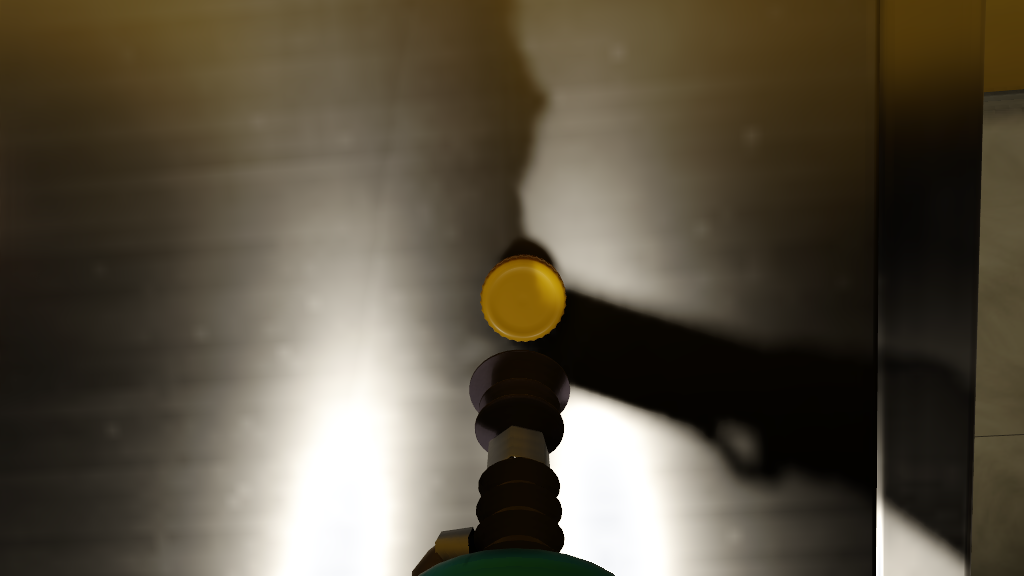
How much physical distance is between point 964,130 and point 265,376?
0.28 metres

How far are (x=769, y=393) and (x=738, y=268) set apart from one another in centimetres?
5.0

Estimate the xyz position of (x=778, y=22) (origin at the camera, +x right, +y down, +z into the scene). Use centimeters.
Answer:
(9.4, -9.4, 17.5)

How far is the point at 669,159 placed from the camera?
0.593ft

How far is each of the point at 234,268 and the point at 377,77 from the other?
0.09 metres

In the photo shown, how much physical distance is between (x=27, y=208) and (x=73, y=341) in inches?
2.13

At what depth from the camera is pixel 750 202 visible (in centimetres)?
18.1

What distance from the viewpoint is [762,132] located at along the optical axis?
0.18 metres

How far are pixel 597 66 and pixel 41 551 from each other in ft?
0.98

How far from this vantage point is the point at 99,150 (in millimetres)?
188

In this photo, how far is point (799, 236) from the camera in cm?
18.2

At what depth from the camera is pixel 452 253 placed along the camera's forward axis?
0.19 metres

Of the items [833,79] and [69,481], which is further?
[69,481]

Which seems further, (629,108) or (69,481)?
(69,481)

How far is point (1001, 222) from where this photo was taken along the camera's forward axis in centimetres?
102.0

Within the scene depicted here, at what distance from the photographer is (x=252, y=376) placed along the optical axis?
19.5cm

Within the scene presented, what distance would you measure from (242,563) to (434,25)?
226 mm

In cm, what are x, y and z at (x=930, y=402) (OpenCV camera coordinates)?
(15.8, 4.3, 18.6)

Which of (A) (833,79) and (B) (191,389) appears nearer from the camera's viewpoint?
(A) (833,79)

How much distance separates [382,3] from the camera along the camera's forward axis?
0.587ft

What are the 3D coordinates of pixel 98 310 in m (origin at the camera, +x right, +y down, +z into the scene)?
(-0.163, 0.009, 0.195)
